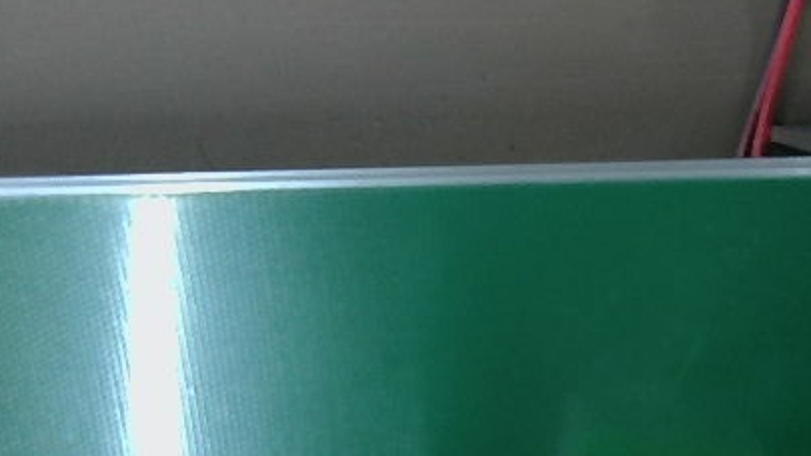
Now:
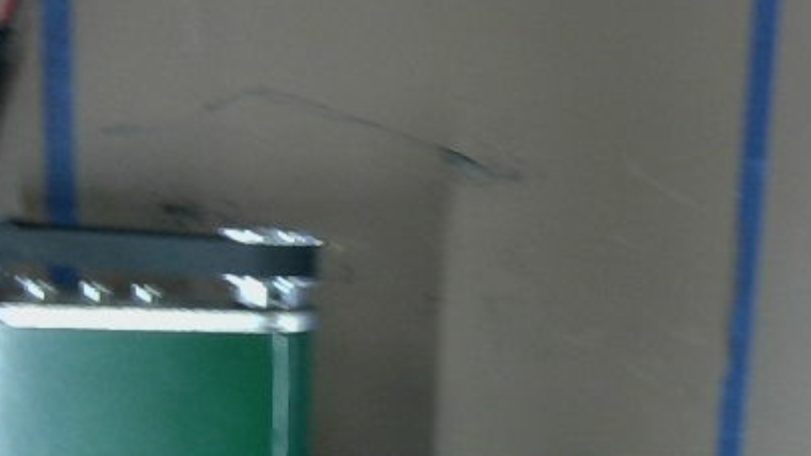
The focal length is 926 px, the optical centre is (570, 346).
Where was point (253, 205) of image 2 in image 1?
out of view
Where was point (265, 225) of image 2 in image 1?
out of view
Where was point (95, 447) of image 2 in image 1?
out of view
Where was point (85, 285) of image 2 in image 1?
out of view
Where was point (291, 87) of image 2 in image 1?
out of view
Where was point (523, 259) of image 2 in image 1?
out of view
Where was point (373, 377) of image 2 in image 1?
out of view
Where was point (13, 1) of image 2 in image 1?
out of view
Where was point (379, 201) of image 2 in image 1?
out of view
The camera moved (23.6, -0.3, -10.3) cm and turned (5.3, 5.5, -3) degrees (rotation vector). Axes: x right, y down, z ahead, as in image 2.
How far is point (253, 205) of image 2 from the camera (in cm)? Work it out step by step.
In image 1: out of view, so can't triangulate
Depth ~ 32.1 cm
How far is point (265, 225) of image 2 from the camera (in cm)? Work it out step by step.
In image 1: out of view, so can't triangulate
Depth ~ 32.3 cm
